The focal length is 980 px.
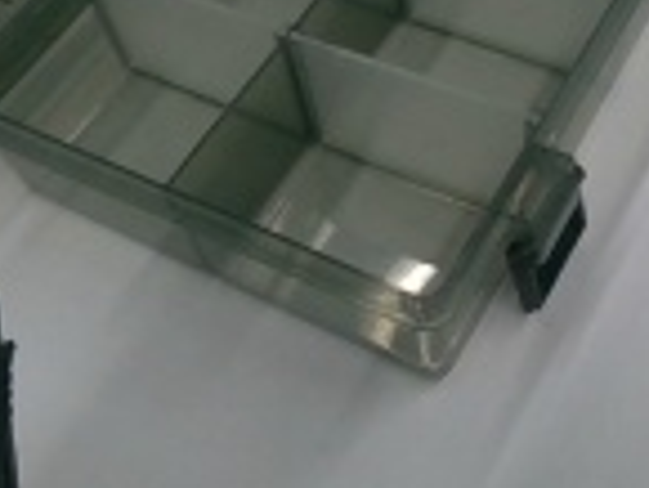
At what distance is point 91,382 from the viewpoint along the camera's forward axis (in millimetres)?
236

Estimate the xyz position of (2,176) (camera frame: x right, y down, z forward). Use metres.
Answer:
(-0.087, -0.018, 0.273)

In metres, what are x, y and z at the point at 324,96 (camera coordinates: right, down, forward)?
(0.000, -0.036, 0.237)

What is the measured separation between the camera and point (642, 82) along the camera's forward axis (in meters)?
0.256

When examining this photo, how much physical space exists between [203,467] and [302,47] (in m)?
0.098

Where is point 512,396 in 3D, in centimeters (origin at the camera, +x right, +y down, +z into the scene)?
(4.3, 3.4, 21.7)

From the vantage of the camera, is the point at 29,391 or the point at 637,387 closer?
the point at 637,387

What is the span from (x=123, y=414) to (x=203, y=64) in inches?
3.64

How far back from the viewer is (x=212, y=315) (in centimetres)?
24.0

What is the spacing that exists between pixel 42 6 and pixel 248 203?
0.072 meters

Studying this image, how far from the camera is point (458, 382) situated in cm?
22.0

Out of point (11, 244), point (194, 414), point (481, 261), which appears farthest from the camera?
point (11, 244)

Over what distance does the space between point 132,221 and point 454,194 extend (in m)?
0.081

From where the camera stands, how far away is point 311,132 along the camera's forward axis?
0.829 ft

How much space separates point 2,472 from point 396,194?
6.74 inches

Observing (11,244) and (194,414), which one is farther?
(11,244)

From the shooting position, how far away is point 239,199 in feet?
0.776

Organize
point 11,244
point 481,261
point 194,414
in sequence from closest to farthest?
point 481,261 < point 194,414 < point 11,244

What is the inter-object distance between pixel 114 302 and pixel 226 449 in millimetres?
50

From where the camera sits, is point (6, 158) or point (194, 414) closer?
point (194, 414)

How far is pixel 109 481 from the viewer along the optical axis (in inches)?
8.74

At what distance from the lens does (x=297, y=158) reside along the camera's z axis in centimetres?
25.4

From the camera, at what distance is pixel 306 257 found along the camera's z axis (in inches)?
7.67
